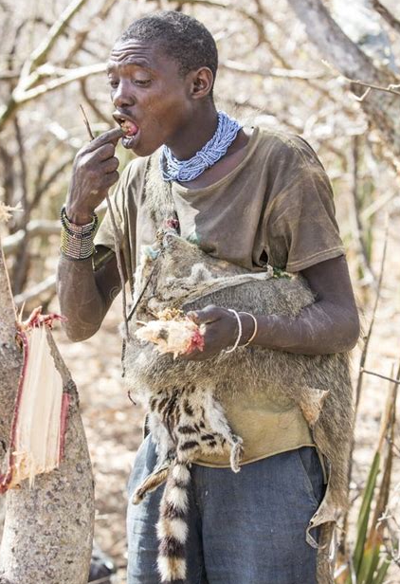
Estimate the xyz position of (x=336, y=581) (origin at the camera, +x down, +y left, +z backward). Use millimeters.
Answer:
(1083, -509, -6435)

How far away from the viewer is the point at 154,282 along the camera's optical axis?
427cm

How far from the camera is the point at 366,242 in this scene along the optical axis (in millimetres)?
15715

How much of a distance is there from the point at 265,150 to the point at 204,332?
2.29 ft

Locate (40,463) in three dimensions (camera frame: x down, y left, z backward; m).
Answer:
(0.36, 0.34, -3.61)

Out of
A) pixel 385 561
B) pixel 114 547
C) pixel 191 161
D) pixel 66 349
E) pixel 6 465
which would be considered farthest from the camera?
pixel 66 349

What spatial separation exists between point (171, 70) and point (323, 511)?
111 centimetres

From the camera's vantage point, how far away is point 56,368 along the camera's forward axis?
3.79 metres

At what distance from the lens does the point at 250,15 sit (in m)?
10.0

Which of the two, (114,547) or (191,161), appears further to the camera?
(114,547)

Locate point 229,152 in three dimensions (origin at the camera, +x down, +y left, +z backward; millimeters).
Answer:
(-345, -74, -4237)

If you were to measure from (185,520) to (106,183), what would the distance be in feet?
2.78

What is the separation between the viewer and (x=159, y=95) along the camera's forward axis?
4080mm

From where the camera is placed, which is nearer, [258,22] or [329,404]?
[329,404]

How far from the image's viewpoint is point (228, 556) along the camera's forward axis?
4.13 meters

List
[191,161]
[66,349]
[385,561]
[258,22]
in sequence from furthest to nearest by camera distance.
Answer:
[66,349], [258,22], [385,561], [191,161]

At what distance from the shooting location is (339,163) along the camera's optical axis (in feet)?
57.3

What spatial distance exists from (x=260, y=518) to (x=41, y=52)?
6.18 metres

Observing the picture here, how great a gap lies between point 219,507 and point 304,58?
9392mm

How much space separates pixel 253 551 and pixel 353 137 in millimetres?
7165

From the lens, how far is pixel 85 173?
13.2 feet

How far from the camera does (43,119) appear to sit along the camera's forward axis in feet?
42.1
